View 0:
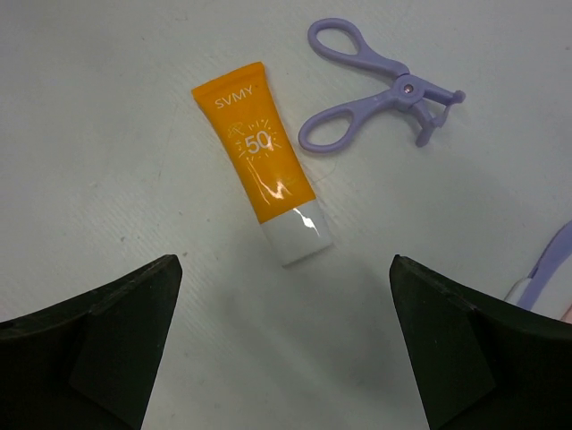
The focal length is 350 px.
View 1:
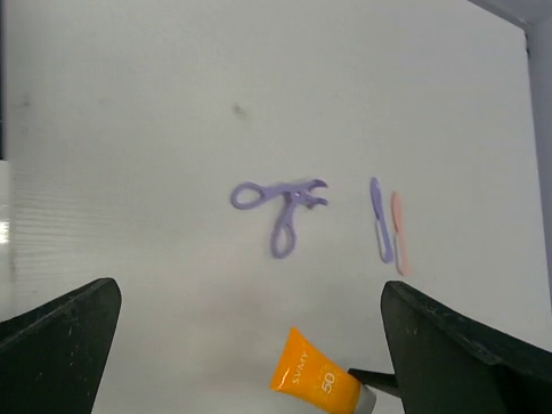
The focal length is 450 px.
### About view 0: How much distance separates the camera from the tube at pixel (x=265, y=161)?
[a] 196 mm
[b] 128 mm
[a] 196 mm

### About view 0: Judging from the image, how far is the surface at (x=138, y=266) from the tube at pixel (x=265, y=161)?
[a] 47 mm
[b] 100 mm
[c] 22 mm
[b] 100 mm

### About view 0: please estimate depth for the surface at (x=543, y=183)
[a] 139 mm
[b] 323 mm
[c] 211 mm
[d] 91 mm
[c] 211 mm

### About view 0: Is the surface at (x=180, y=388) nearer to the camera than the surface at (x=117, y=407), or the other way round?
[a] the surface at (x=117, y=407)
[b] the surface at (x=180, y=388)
[a] the surface at (x=117, y=407)

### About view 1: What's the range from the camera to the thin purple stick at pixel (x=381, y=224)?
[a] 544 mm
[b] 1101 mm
[a] 544 mm

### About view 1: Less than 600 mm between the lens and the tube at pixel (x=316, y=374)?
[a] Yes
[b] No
[a] Yes

